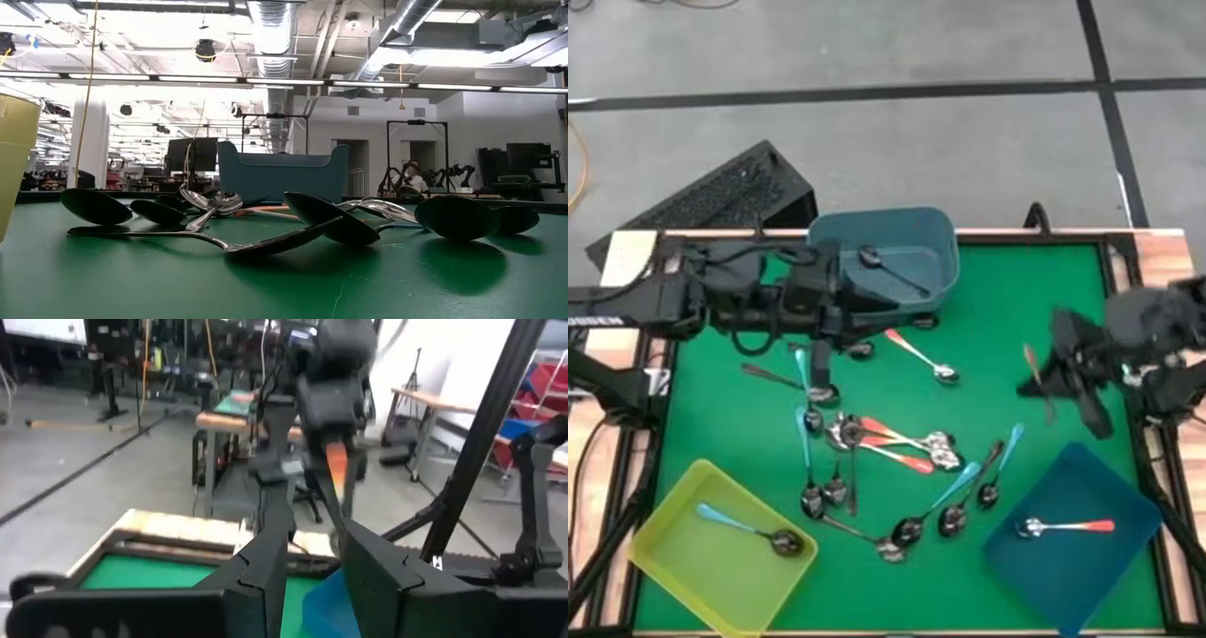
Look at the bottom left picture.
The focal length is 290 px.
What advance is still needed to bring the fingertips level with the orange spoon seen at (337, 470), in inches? 7.8
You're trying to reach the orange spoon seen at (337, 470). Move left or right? right
